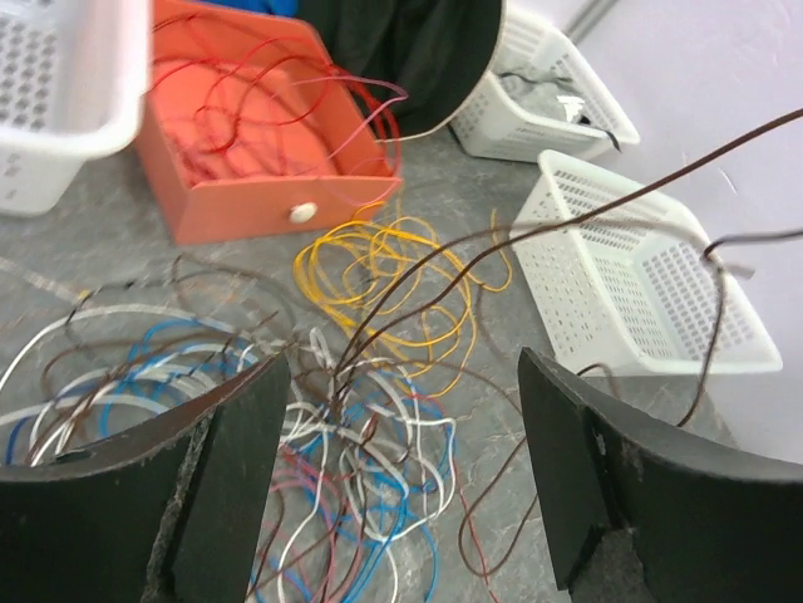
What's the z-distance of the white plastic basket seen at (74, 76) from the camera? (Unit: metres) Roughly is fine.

Approx. 0.34 m

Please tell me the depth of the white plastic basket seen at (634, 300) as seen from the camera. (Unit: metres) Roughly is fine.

Approx. 0.69 m

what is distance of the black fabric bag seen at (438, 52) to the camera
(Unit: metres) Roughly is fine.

Approx. 0.51 m

